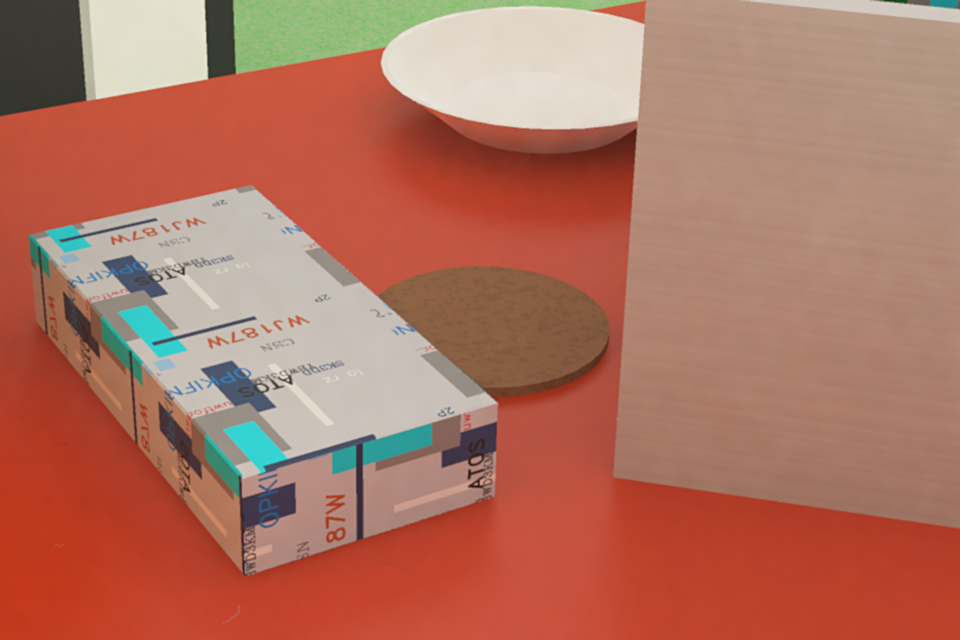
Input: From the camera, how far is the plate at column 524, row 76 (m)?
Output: The plate at column 524, row 76 sits about 0.965 m away.
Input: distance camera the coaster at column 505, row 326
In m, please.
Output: Close to 0.754 m.
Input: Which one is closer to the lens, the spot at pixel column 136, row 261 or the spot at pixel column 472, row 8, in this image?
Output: That's the spot at pixel column 136, row 261.
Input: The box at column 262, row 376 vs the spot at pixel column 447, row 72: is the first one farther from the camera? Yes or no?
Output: no
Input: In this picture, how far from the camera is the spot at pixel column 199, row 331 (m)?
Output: 0.678 m from the camera.
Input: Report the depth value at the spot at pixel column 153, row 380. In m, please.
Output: About 0.653 m.
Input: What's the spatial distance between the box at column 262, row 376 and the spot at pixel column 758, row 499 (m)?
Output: Estimated: 0.167 m.
